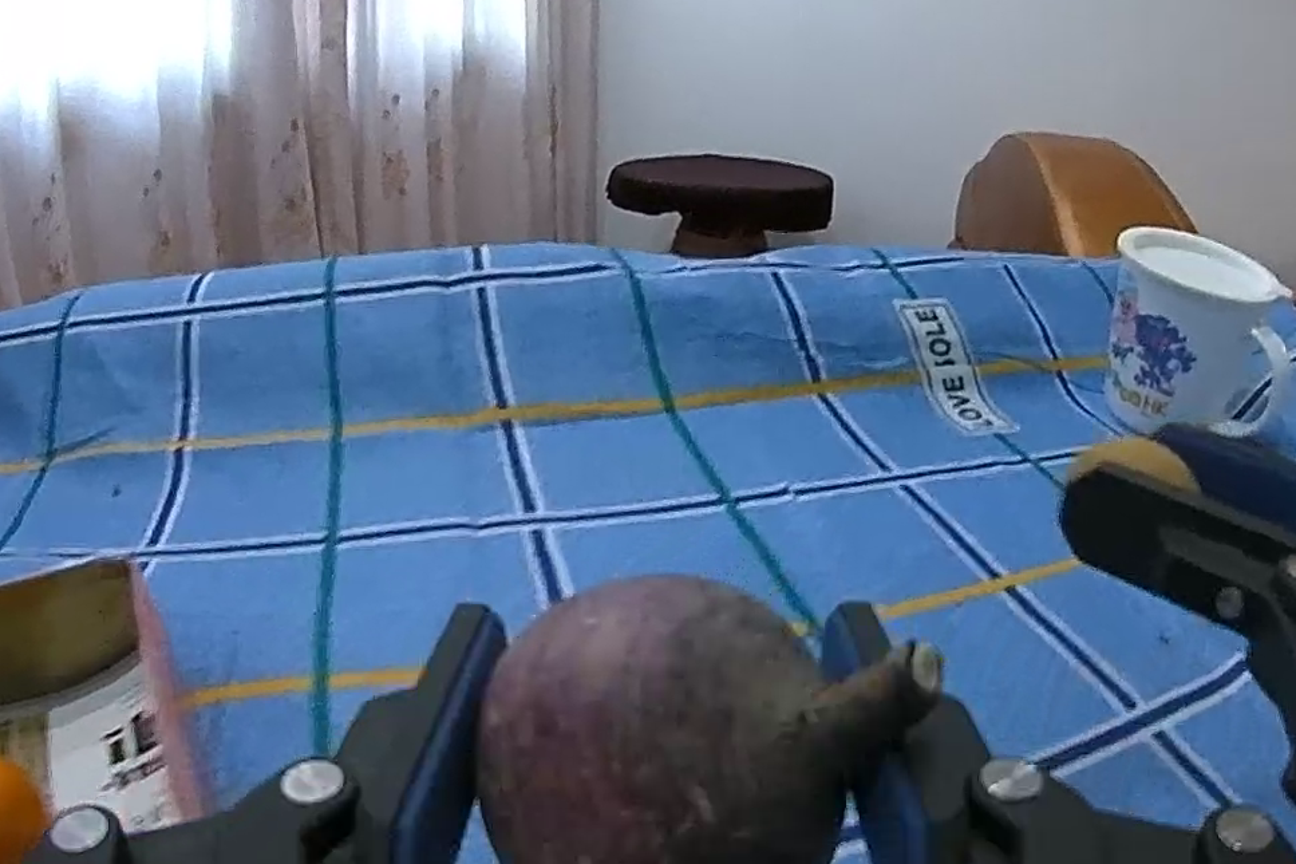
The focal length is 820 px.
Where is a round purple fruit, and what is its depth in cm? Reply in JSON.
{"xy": [660, 772], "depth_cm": 7.9}
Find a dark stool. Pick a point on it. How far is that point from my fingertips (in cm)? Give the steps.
Where the fingertips would meet: pixel (661, 630), depth: about 13.1 cm
Dark stool: pixel (718, 198), depth: about 201.1 cm
Ahead = object depth - fingertip depth = 201.1 - 13.1 = 188.0 cm
Right of the fingertips: about 14.1 cm
Down from the fingertips: about -58.4 cm
Straight-line distance = sqrt(ahead^2 + right^2 + down^2) = sqrt(188.0^2 + 14.1^2 + (-58.4)^2) = 197.4 cm
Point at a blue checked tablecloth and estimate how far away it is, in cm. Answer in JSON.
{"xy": [550, 438], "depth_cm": 36.0}
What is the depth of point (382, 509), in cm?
30.7
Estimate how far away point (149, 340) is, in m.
0.354
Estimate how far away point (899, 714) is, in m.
0.084
